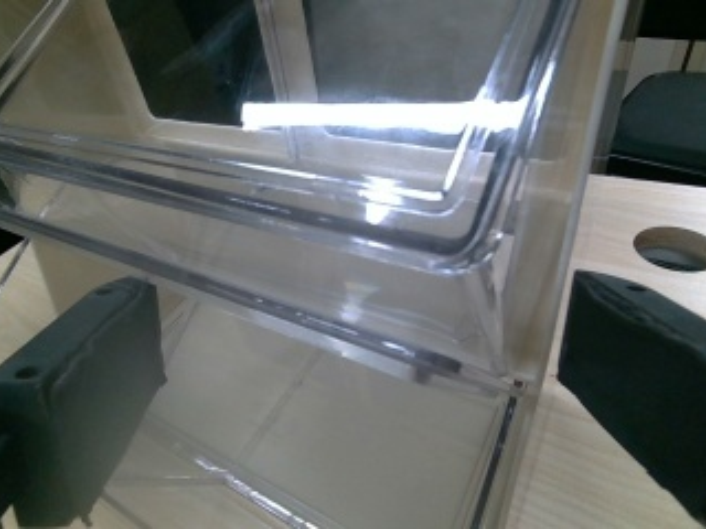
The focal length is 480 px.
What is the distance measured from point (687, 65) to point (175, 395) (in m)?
1.46

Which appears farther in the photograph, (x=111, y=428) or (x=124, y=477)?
(x=124, y=477)

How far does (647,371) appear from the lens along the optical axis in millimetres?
80

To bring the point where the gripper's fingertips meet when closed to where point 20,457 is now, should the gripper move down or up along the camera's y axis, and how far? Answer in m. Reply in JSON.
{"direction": "down", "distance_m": 0.020}

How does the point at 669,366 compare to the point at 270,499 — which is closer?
the point at 669,366

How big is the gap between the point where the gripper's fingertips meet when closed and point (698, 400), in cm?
6.5

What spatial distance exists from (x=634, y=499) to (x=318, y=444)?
0.496 feet

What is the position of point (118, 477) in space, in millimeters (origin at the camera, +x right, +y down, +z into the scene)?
(-133, 120, 260)

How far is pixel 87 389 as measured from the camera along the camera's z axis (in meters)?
0.07

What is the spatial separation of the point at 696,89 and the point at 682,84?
0.105 feet

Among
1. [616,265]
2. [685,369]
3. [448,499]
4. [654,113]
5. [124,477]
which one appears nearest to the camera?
[685,369]

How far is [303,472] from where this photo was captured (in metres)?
0.25

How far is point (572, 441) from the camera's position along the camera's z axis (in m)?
0.25

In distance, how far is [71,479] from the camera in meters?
0.07

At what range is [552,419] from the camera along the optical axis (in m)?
0.26

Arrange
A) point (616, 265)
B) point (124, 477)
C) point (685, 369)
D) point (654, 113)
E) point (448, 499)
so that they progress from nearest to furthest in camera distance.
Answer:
point (685, 369) < point (448, 499) < point (124, 477) < point (616, 265) < point (654, 113)

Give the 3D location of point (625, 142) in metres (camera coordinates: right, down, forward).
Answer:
(0.546, -0.247, 1.002)

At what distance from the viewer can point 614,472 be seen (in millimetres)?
236

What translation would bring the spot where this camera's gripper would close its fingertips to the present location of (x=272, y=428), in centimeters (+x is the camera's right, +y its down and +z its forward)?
(-4.7, 8.8, 16.0)

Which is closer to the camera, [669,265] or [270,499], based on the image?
[270,499]

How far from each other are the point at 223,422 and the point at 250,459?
31mm

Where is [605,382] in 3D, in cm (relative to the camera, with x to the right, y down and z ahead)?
(4.5, 2.1, 8.9)

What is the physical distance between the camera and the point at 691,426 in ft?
0.24

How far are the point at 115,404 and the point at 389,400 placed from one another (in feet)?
0.72

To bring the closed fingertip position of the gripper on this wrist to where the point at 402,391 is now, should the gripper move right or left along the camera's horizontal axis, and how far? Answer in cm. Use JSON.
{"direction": "right", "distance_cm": 2.8}

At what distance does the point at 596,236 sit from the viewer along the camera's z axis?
1.209 feet

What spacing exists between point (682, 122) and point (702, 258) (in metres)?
0.83
